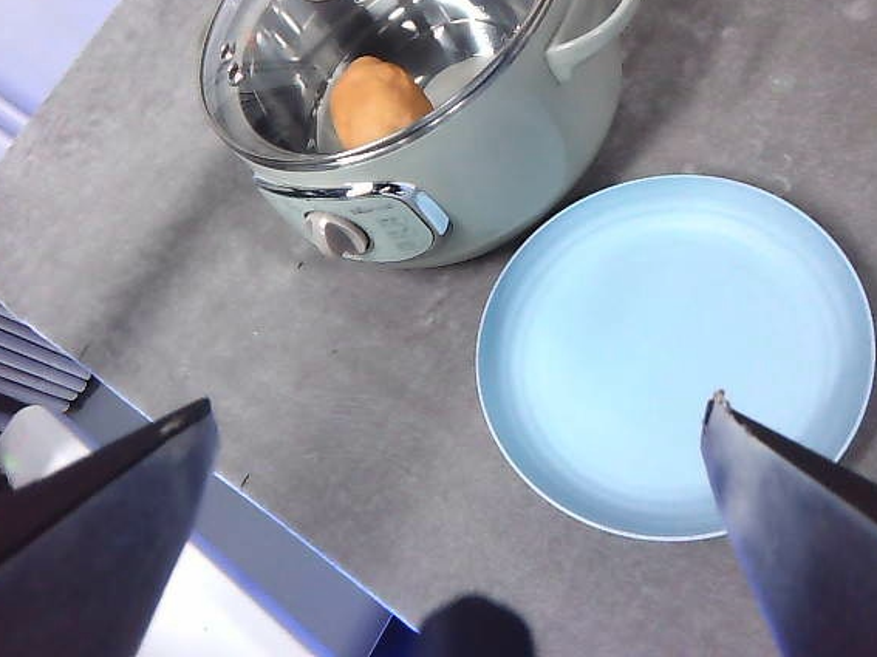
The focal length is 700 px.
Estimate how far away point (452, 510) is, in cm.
39.9
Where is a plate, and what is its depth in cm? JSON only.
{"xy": [676, 347], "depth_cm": 38.3}
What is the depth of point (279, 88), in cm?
48.2
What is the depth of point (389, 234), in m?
0.41
